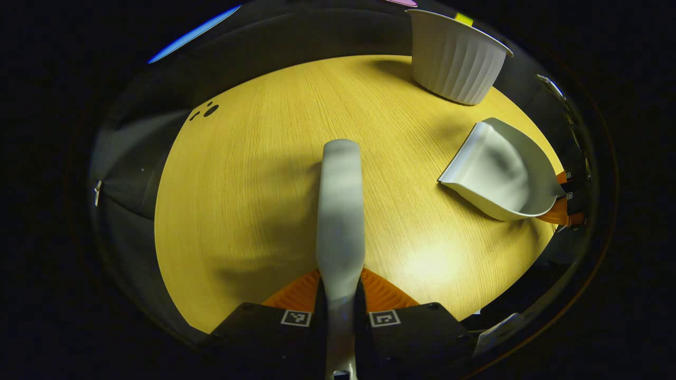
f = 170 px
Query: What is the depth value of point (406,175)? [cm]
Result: 16.7 centimetres.
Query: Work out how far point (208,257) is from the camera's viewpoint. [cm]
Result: 15.0 centimetres.
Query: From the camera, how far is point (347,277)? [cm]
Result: 9.4 centimetres.
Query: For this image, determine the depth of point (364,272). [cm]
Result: 11.5 centimetres.
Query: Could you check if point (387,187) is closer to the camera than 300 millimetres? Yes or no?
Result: Yes.
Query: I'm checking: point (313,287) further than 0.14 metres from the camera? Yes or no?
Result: No.
